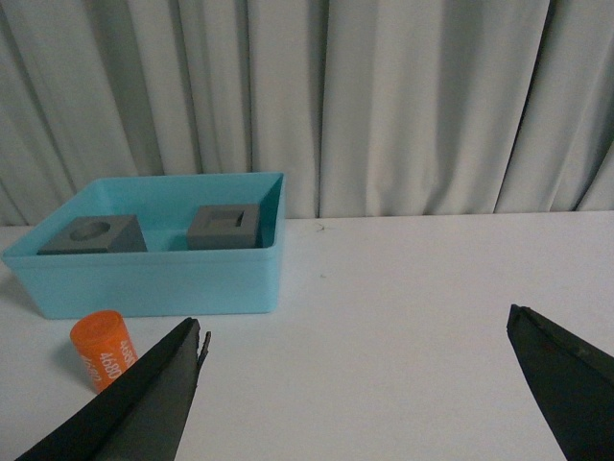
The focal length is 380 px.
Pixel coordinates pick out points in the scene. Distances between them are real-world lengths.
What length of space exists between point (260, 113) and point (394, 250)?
29.8cm

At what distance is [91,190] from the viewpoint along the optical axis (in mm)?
607

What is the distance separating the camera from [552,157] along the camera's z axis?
24.61 inches

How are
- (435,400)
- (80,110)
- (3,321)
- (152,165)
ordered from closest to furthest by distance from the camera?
1. (435,400)
2. (3,321)
3. (80,110)
4. (152,165)

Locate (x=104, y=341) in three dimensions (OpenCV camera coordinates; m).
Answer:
(-0.186, 0.097, 0.346)

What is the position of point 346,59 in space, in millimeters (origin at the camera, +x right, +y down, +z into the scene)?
(55, -248, 537)

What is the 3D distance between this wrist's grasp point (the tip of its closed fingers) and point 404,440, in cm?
30.4

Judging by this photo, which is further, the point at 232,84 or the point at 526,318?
the point at 232,84

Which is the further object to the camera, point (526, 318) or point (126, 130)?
point (126, 130)

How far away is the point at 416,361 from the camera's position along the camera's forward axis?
16.52 inches

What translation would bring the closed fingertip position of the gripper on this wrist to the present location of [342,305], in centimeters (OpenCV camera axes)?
(3.8, 7.0, 40.1)

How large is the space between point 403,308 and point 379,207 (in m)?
0.256

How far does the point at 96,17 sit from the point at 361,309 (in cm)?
54.5

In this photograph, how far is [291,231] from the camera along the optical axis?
66.2 centimetres

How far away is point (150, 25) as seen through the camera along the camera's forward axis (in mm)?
513

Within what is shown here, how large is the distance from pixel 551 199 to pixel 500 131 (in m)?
0.183

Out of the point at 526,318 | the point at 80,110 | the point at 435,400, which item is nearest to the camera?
the point at 526,318

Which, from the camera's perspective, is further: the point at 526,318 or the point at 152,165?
the point at 152,165

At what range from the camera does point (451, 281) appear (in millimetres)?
537

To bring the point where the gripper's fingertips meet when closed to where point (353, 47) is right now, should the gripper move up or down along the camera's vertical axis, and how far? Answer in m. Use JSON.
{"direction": "up", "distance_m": 0.283}

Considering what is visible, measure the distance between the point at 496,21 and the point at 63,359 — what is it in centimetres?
69.2

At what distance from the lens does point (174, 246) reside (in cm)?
63.0

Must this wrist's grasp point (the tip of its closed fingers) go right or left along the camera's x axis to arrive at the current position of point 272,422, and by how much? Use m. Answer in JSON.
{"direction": "left", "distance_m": 0.041}

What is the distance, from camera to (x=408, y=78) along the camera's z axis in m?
0.571

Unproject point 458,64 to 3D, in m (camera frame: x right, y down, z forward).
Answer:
(0.222, -0.252, 0.561)

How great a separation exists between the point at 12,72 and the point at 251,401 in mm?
586

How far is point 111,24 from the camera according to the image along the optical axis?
0.538 metres
